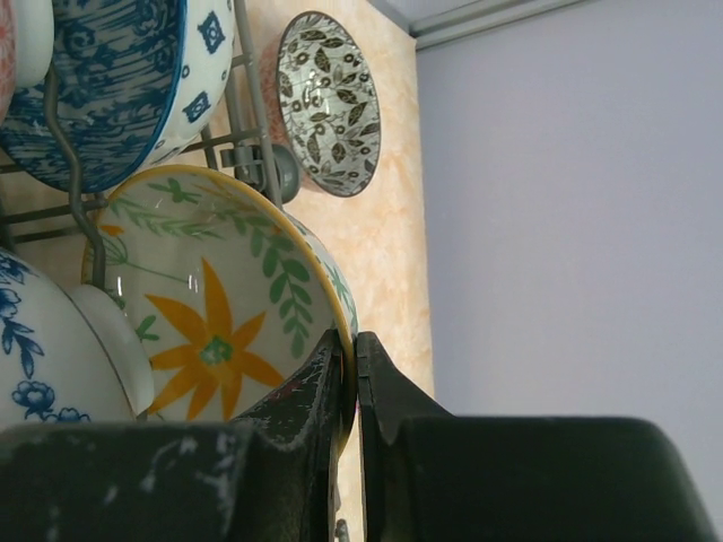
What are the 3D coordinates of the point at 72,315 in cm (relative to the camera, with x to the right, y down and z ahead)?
(-7.6, 1.1, 11.5)

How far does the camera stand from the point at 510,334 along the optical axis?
1.837 ft

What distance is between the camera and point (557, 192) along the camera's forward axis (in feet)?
1.693

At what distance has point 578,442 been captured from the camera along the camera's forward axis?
33 mm

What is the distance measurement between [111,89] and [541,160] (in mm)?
467

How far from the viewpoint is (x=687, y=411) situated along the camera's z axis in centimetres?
47.2

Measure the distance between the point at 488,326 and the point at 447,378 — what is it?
0.300 ft

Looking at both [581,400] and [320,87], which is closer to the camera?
[320,87]

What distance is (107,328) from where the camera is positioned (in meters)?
0.126

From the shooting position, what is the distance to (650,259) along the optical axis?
0.475m

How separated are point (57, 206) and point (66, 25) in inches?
2.98

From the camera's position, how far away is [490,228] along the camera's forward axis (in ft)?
1.834

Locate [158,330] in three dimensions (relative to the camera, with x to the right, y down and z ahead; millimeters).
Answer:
(-83, 23, 181)

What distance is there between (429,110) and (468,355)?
0.328 metres

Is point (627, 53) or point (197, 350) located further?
point (627, 53)

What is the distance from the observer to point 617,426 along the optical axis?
3.5 centimetres

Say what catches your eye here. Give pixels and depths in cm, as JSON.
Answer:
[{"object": "yellow-flower bowl", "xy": [215, 339], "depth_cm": 18.2}]

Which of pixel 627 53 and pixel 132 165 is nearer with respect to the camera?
pixel 132 165
